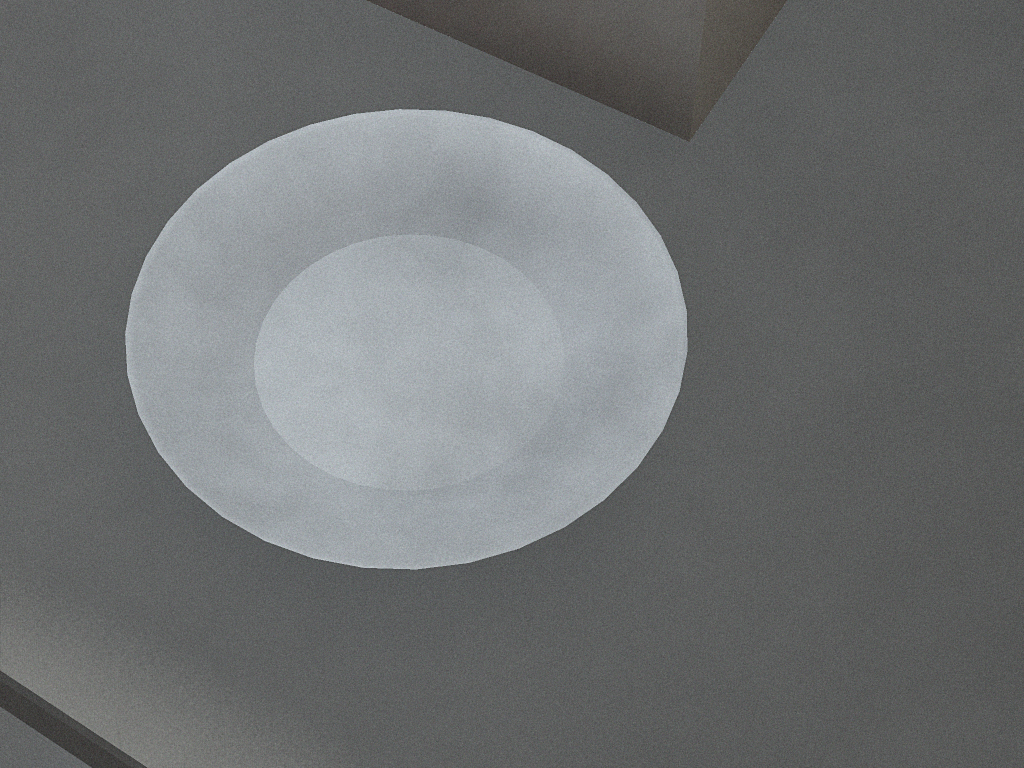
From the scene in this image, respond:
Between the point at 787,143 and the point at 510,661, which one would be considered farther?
the point at 787,143

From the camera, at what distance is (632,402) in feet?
2.163

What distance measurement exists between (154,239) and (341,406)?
0.096 metres

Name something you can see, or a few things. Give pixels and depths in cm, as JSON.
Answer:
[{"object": "plate", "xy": [406, 339], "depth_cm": 68.8}]

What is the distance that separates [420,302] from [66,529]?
0.136 meters

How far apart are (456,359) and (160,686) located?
0.467ft

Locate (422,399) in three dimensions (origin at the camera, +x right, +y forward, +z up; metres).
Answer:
(-0.028, 0.675, -0.005)

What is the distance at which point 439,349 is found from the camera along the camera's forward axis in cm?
68.6

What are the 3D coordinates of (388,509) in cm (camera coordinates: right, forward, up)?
(-3.8, 64.7, -3.8)

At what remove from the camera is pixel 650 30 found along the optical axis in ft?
2.319

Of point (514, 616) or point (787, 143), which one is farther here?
point (787, 143)

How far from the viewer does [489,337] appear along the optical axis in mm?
689

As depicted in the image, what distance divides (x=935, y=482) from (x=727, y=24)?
172 mm

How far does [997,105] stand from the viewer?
2.463 feet

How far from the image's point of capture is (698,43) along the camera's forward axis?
2.294 ft

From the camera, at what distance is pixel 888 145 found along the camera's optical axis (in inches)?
29.14

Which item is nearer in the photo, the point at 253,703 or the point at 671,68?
the point at 253,703

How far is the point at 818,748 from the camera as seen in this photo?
2.015 feet
